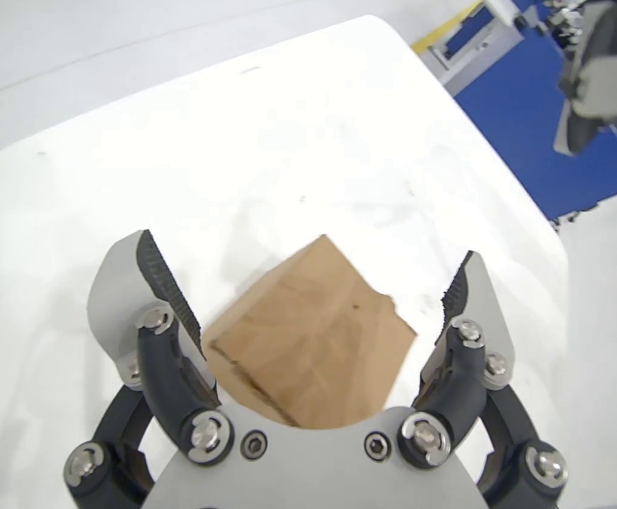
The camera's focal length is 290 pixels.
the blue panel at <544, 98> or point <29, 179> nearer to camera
point <29, 179>
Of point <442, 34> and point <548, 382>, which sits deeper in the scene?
point <442, 34>
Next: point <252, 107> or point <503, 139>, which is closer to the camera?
point <252, 107>
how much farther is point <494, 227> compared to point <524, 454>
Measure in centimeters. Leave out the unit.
36.9
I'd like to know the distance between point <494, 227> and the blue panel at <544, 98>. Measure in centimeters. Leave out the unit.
71.4
